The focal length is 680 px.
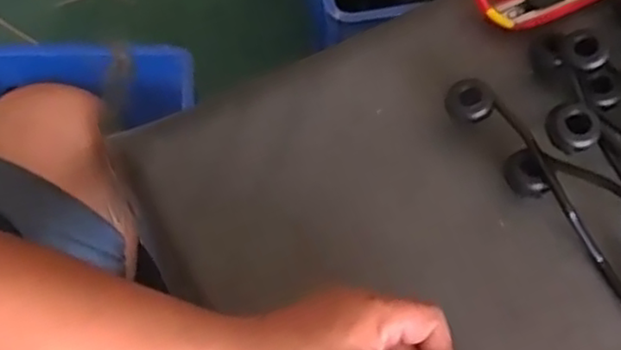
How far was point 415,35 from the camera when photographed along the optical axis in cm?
55.2

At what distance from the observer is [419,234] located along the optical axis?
0.511 meters

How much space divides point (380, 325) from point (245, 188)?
164 mm

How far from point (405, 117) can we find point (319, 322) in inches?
8.18

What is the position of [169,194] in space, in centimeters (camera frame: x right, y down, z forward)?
(-10.5, 1.4, 50.6)

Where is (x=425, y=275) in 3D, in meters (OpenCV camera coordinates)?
(0.082, 0.071, 0.501)

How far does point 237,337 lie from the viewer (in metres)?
0.380

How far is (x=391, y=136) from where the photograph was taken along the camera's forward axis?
529 millimetres

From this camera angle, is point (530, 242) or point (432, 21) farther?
point (432, 21)

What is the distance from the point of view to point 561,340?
1.547ft

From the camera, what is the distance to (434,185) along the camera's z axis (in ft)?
1.705

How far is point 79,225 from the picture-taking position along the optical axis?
55.4cm

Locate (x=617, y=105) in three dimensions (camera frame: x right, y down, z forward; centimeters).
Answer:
(22.4, -5.1, 50.5)

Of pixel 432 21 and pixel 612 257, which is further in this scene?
pixel 432 21

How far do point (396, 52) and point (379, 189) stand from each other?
0.114m

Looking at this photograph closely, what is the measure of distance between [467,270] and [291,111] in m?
0.175

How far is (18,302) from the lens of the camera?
0.379 m

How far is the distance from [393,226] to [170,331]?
0.654 ft

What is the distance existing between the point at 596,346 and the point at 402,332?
0.153m

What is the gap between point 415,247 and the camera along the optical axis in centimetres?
50.8
